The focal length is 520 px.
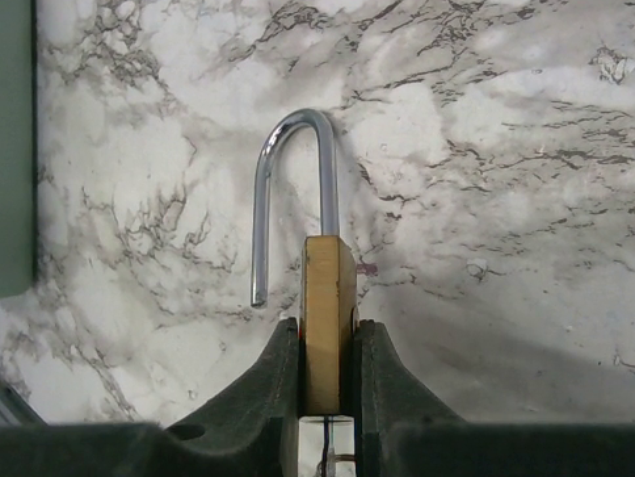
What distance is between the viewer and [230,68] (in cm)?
25.9

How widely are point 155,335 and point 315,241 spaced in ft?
0.726

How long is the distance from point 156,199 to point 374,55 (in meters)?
0.175

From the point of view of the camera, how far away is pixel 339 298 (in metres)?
0.128

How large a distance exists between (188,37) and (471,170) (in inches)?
7.49

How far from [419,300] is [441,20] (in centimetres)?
9.5

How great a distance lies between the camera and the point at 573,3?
14.1 cm

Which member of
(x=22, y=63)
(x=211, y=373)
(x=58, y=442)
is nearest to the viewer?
(x=58, y=442)

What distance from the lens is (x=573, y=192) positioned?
14.1 centimetres

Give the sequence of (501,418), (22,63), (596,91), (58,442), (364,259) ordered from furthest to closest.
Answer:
(22,63) → (364,259) → (501,418) → (596,91) → (58,442)

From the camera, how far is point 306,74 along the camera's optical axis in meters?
0.220

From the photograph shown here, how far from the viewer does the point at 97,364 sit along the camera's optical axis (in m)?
0.391

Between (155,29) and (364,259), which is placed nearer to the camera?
(364,259)

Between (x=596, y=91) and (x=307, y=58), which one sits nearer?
(x=596, y=91)

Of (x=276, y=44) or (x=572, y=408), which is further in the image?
(x=276, y=44)

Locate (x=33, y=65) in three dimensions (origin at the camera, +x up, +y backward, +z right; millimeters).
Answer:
(145, -460, -238)

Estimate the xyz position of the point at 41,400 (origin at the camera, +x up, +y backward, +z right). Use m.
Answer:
(-0.152, -0.493, -0.258)

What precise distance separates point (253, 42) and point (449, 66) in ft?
0.361

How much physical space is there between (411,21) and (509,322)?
10.8 centimetres

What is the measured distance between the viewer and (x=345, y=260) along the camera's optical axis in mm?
140

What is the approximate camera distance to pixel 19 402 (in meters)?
0.547

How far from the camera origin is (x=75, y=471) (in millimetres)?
32

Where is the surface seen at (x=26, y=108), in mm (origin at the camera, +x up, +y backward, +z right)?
(109, -458, -244)
